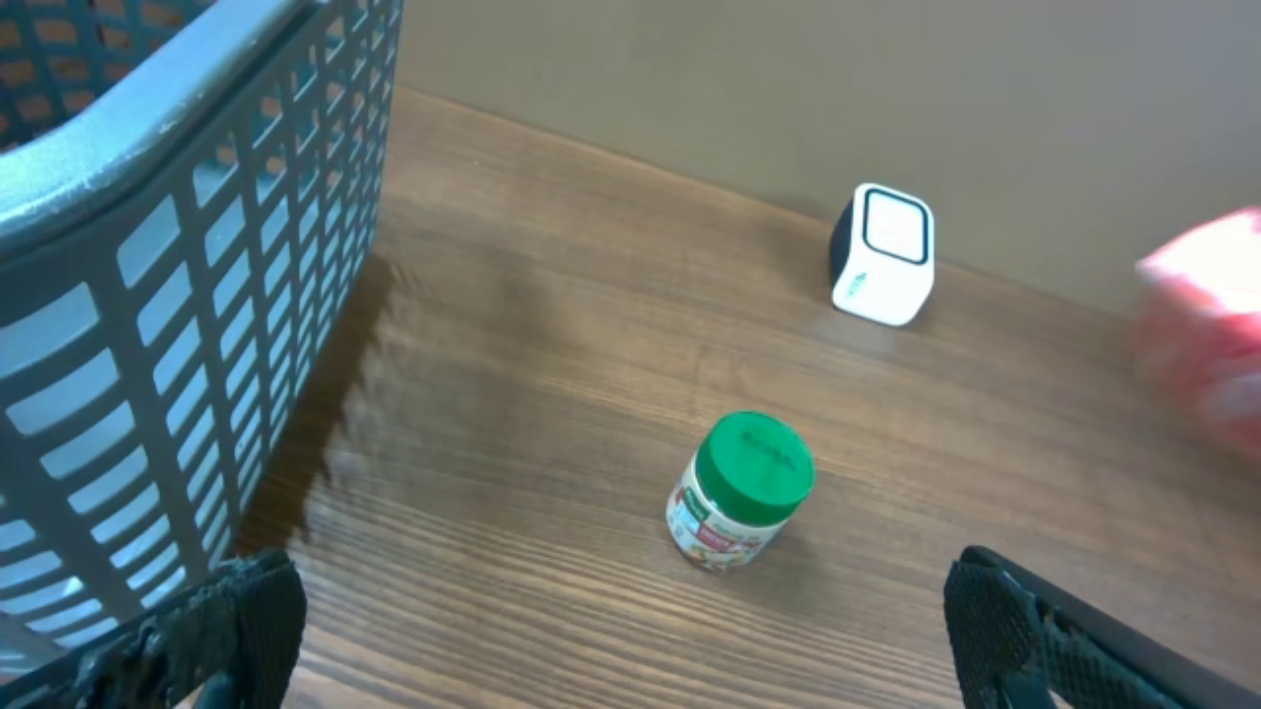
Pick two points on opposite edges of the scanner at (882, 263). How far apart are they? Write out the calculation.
Physical span ≈ 14.4 cm
Edges: (882, 186), (882, 323)
Apparent span = 323 − 186 = 137 px
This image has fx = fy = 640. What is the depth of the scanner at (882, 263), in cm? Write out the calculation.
Depth = focal length × physical span ÷ apparent span = 640 × 14.4 ÷ 137 = 67.3 cm
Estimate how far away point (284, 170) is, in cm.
24.1
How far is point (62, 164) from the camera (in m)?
0.110
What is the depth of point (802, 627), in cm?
39.7
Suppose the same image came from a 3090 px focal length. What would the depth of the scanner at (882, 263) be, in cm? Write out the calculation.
Depth = focal length × physical span ÷ apparent span = 3090 × 14.4 ÷ 137 = 324.8 cm
